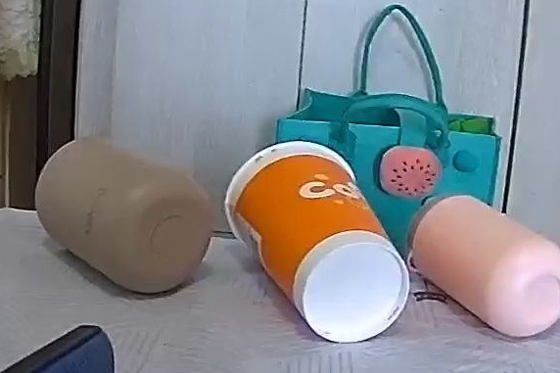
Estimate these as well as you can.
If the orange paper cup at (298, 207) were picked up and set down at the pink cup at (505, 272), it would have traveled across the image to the right.
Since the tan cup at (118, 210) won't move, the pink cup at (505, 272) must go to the left in the image to meet it.
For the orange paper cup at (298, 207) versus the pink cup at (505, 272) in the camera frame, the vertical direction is up.
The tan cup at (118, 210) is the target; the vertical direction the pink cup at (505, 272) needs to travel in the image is up.
